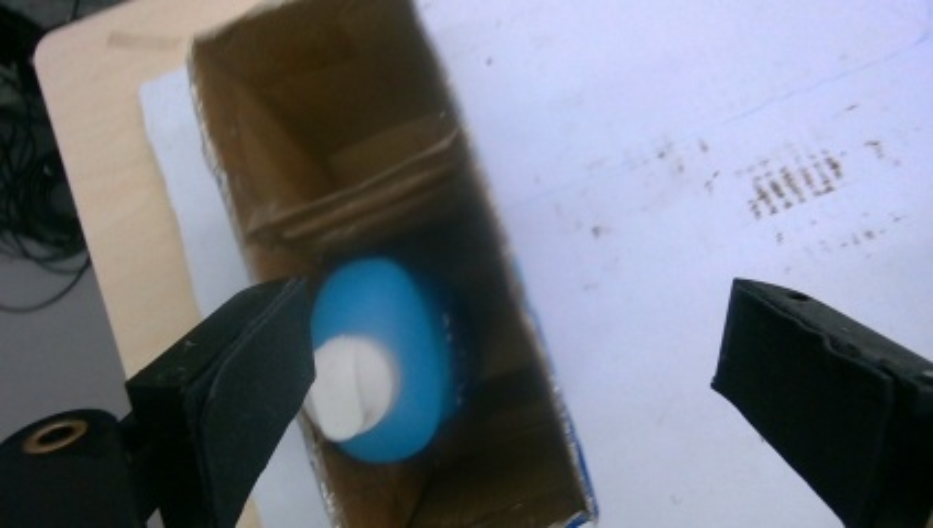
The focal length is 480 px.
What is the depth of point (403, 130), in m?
0.365
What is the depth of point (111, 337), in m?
1.069
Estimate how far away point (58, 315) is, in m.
1.086
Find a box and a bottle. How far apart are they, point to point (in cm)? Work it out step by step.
Box: pixel (333, 122), depth ~ 32.2 cm
Bottle: pixel (399, 339), depth ~ 17.9 cm
Offset across the image ~ 14.1 cm
Depth offset = 32.2 - 17.9 = 14.3 cm
Straight-line distance = sqrt(offset across the image**2 + depth offset**2) = sqrt(14.1**2 + 14.3**2) = 20.1 cm
